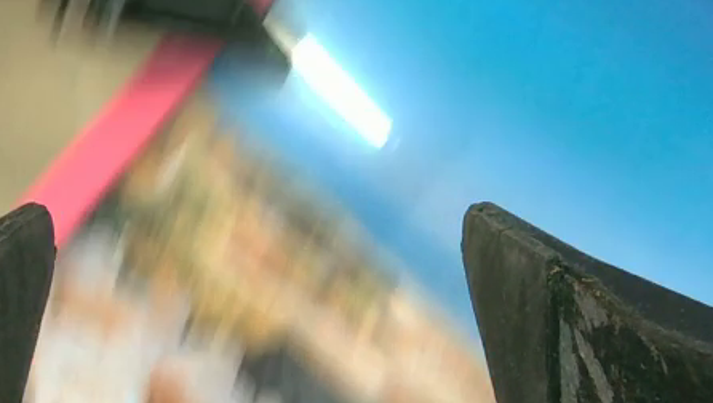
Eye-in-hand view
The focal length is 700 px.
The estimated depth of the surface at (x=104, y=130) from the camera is 26.4 cm.
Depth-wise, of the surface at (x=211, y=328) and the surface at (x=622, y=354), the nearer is the surface at (x=622, y=354).
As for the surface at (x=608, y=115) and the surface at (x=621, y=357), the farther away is the surface at (x=608, y=115).
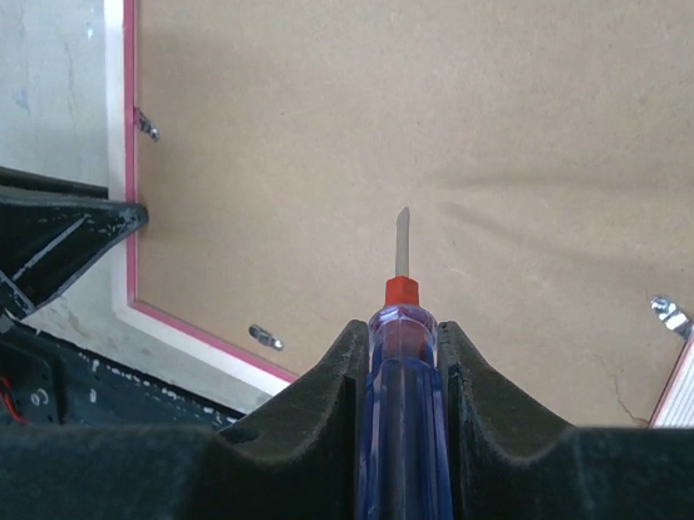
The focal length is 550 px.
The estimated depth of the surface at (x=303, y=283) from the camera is 29.7 cm.
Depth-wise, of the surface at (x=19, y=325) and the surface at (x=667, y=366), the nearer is the surface at (x=667, y=366).
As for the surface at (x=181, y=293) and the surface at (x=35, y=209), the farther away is the surface at (x=181, y=293).
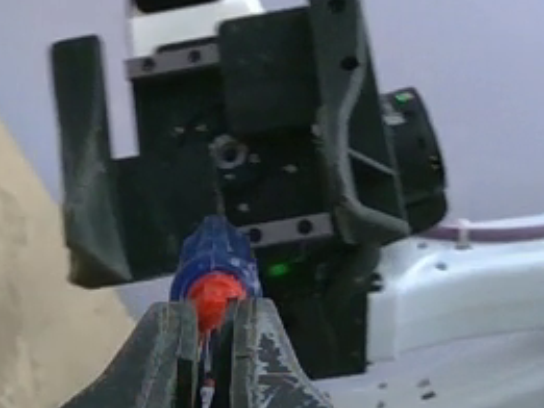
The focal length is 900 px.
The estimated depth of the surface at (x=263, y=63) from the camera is 35.7 cm.
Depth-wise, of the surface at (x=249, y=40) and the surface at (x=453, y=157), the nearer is the surface at (x=249, y=40).
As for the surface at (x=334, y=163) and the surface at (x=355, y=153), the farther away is the surface at (x=355, y=153).
